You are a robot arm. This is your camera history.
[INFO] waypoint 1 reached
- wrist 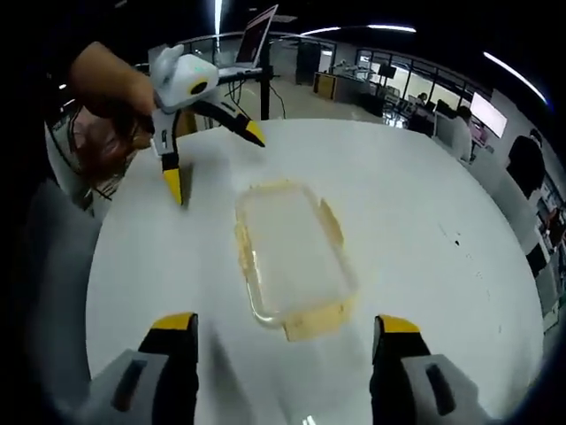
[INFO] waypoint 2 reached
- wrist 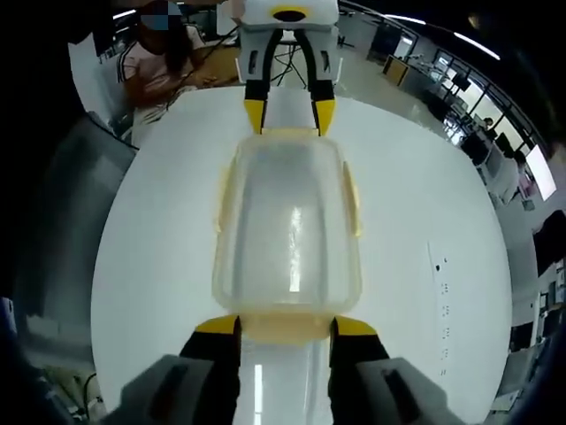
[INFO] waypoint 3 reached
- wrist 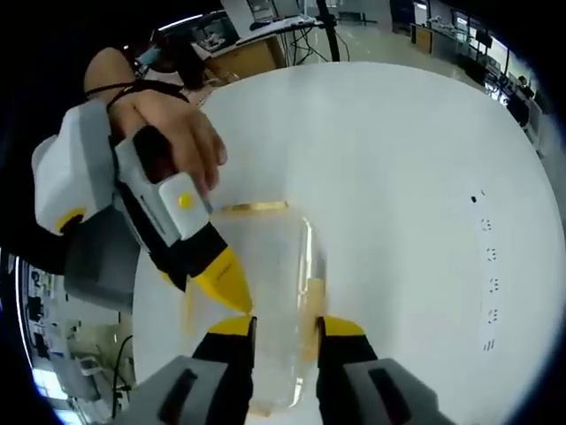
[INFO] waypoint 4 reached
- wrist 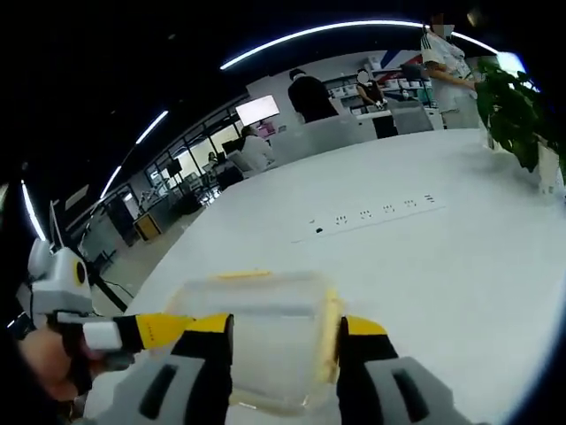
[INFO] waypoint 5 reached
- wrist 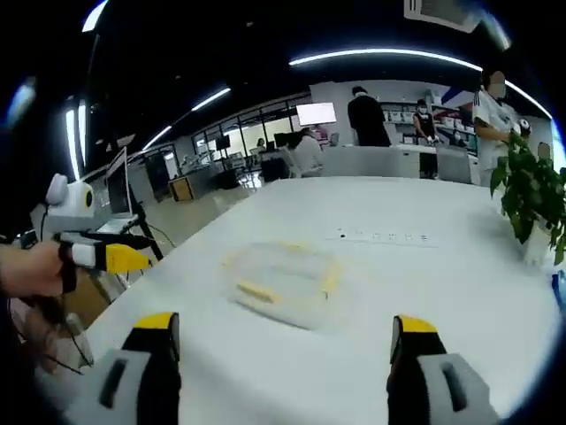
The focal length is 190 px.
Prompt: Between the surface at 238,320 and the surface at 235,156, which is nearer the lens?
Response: surface at 238,320

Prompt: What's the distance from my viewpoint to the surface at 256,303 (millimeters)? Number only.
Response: 304

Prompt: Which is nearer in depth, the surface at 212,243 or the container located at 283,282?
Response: container located at 283,282

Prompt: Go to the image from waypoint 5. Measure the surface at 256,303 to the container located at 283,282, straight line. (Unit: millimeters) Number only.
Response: 68

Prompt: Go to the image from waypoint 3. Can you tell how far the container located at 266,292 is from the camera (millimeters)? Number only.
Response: 206

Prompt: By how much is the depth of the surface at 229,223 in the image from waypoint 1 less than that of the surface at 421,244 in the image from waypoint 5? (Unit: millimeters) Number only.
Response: 112

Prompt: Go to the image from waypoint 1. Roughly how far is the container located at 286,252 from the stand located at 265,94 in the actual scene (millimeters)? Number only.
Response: 700

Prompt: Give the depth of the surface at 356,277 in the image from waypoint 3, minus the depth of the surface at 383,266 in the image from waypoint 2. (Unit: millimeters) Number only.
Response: -53

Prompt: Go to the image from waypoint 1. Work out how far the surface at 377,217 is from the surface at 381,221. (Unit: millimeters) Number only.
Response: 10

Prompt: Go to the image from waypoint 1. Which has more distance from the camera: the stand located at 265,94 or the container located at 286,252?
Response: stand

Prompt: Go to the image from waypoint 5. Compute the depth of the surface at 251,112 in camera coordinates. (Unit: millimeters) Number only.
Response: 4568

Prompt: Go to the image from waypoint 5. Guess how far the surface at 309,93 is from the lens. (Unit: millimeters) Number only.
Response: 3930

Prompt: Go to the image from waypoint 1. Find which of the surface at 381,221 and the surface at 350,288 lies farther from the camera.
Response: surface at 381,221

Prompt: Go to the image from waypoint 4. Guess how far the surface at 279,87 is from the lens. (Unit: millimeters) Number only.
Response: 3481

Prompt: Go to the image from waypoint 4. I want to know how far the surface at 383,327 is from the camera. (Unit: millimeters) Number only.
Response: 138

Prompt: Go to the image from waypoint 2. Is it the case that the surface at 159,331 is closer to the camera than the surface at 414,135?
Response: Yep.

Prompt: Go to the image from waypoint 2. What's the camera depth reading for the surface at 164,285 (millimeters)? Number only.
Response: 196

